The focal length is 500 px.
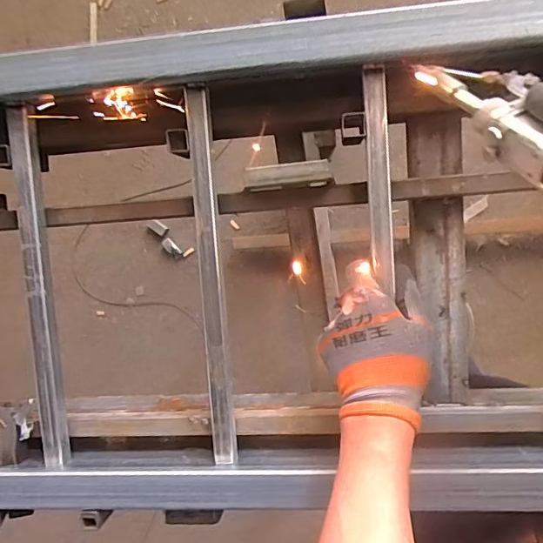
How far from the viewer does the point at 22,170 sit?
0.499m

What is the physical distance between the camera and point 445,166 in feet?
1.601

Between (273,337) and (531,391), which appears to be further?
(273,337)

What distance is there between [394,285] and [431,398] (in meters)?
0.132

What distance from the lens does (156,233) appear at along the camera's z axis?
1369 mm

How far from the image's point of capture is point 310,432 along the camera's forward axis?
19.68 inches

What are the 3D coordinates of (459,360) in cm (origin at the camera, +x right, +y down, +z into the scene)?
(18.9, 9.0, 50.3)

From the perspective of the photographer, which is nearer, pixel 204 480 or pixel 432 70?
pixel 432 70

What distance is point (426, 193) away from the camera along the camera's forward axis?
475 millimetres

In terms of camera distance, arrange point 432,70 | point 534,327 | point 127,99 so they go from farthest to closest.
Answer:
point 534,327 → point 127,99 → point 432,70

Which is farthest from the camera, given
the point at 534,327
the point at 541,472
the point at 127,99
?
the point at 534,327

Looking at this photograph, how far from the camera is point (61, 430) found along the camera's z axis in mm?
529

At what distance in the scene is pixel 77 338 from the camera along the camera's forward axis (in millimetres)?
1470

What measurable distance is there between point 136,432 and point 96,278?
3.216ft

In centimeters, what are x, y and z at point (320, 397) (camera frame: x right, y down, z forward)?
(5.5, 14.1, 55.9)

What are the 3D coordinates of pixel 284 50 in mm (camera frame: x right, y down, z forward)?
(11, -192, 433)

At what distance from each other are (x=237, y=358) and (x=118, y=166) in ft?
2.118

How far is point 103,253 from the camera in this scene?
4.647 feet

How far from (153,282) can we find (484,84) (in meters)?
1.167

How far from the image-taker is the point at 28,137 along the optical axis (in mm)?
503

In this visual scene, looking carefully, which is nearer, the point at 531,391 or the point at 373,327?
the point at 373,327

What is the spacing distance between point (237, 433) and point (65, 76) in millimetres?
384

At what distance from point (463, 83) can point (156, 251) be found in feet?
3.729
